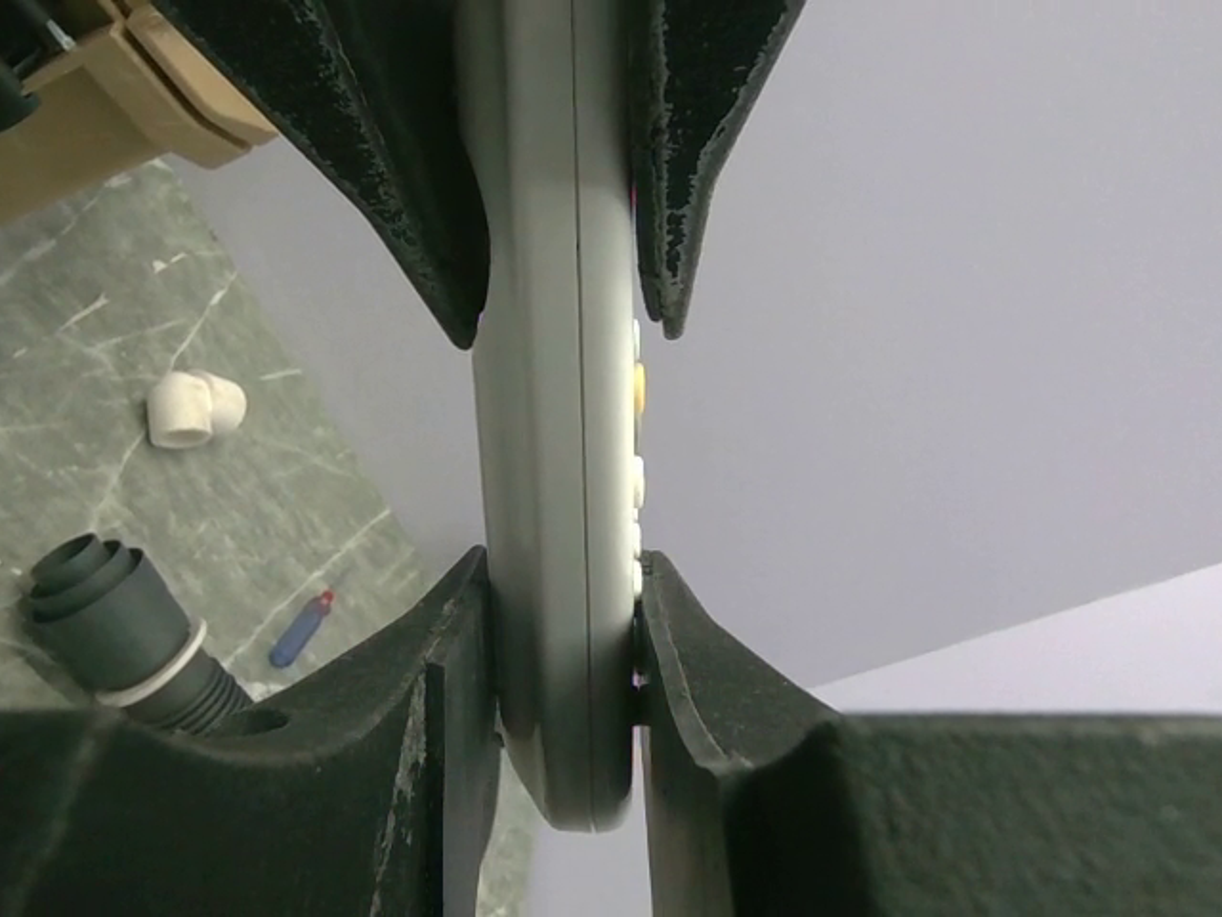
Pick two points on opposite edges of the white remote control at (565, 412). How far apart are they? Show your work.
Physical span ≈ 2.1 cm
Opposite edges: (478, 417), (638, 408)
Span in pixels = √((638 − 478)² + (417 − 408)²) = 160 px
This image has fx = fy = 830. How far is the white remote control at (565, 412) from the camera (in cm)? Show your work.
Distance = focal length × physical span ÷ span in pixels = 830 × 2.1 ÷ 160 = 10.9 cm
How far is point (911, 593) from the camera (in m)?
0.813
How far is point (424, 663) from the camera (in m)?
0.089
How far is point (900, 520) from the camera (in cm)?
77.4
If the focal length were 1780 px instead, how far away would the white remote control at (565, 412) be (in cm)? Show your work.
Distance = focal length × physical span ÷ span in pixels = 1780 × 2.1 ÷ 160 = 23.4 cm
